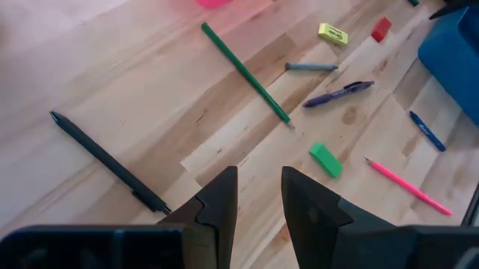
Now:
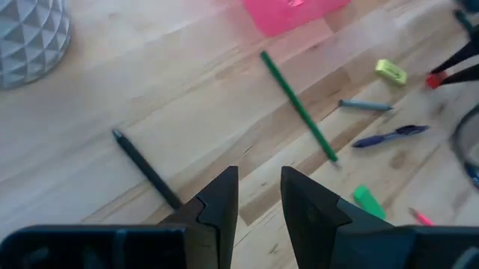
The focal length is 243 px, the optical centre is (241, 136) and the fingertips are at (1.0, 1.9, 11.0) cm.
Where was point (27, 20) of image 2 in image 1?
out of view
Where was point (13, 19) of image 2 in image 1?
out of view
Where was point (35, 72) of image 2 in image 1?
out of view
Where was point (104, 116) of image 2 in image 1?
[40, 101]
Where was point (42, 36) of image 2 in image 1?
out of view
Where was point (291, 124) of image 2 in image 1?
[239, 91]
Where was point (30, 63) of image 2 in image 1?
out of view
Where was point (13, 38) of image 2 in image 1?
out of view
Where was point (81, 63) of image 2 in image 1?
[7, 50]
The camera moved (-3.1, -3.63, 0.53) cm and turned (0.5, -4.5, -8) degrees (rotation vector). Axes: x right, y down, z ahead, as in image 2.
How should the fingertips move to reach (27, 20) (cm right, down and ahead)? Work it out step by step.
Same point in image 1: out of view, so can't triangulate
Depth ≈ 17.0 cm
Right of the camera ≈ -15.1 cm
Down from the camera ≈ -8.2 cm
Offset = (right, down, depth) − fingertips = (-15.1, -8.2, 17.0) − (1.0, 1.9, 11.0) = (-16.1, -10.1, 6.0) cm
Between the fingers? no
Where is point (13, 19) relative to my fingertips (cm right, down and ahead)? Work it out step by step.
Same point in image 1: out of view, so can't triangulate
Depth ≈ 16.1 cm
Right of the camera = (x − centre x) × depth / focal length = (13 − 241) × 16.1 / 243 = -15.1 cm
Down from the camera = (y − centre y) × depth / focal length = (19 − 136) × 16.1 / 243 = -7.8 cm
Offset = (right, down, depth) − fingertips = (-15.1, -7.8, 16.1) − (1.0, 1.9, 11.0) = (-16.1, -9.7, 5.1) cm
Between the fingers? no
